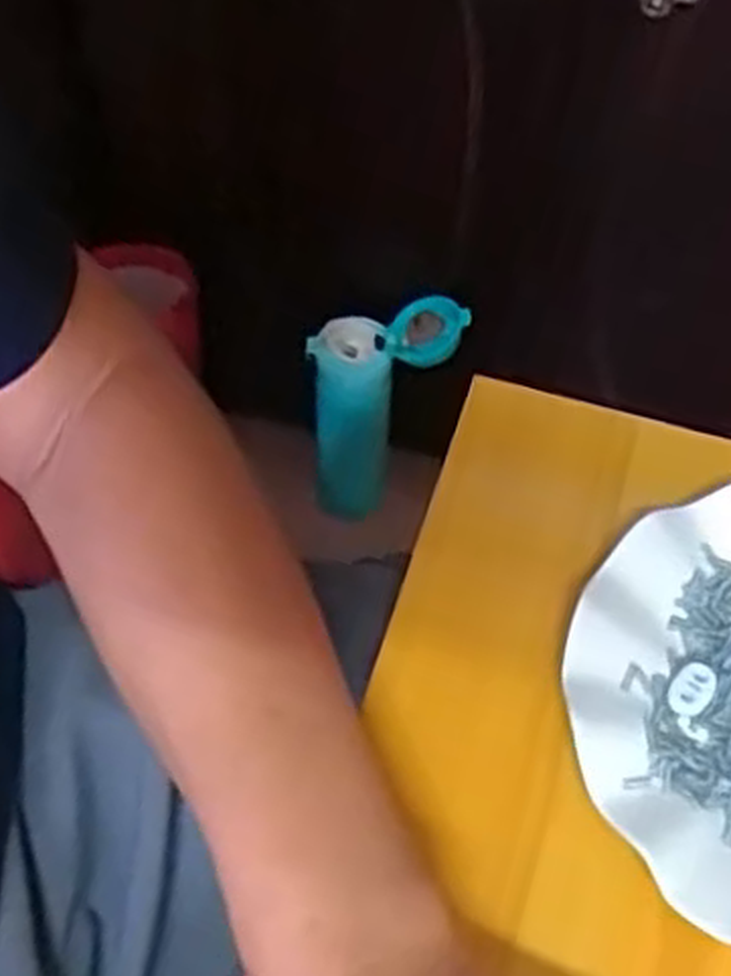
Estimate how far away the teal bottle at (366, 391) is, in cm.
97.0
